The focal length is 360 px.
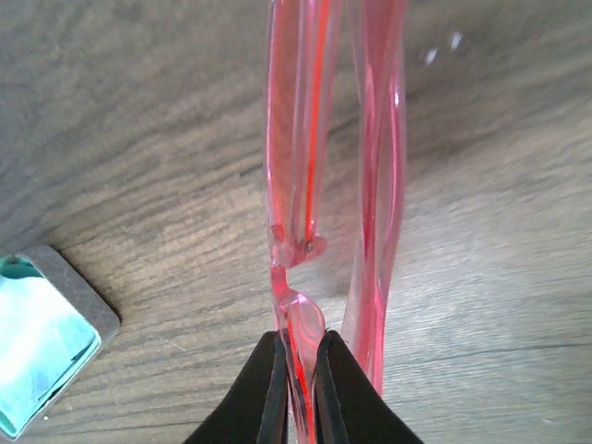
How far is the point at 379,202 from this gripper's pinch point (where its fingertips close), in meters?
0.07

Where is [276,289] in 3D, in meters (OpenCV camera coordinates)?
(-0.008, 0.031, 0.164)

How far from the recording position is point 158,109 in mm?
153

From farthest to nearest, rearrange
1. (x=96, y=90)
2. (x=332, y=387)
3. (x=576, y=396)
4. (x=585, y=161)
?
(x=96, y=90), (x=576, y=396), (x=585, y=161), (x=332, y=387)

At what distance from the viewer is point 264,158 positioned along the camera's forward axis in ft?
0.48

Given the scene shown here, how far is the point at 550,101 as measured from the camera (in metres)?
0.11

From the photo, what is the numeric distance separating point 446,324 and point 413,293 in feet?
0.06

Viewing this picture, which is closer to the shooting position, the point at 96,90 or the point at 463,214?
the point at 463,214

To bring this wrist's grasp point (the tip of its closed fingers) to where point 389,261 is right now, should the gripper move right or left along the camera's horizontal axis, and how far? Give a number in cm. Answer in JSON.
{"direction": "right", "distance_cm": 3.6}

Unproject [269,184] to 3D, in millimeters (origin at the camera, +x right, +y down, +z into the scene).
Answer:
(-10, -15, 149)

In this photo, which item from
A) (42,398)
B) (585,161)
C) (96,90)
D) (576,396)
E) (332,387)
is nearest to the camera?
(332,387)

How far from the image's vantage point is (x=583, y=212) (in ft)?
0.38

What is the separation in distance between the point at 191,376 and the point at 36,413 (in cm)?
12.1

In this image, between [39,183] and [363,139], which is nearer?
[363,139]

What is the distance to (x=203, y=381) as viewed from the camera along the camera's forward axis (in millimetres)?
201

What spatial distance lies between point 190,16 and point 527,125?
0.412 feet

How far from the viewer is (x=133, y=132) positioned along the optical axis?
6.34 inches

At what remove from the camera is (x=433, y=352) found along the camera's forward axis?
0.15 m

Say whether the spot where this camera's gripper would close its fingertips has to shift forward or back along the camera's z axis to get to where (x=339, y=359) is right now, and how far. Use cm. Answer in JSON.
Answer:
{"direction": "back", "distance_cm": 2.0}

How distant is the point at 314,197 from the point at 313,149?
0.063 feet

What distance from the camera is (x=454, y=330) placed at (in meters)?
0.14

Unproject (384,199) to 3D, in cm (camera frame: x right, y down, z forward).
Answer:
(3.4, -0.8, 13.6)

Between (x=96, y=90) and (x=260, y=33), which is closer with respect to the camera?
(x=260, y=33)

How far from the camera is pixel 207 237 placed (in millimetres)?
167

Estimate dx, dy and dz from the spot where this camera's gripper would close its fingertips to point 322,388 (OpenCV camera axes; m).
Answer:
(0.004, -0.002, -0.026)

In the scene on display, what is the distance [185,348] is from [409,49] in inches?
7.00

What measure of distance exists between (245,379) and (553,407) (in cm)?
14.2
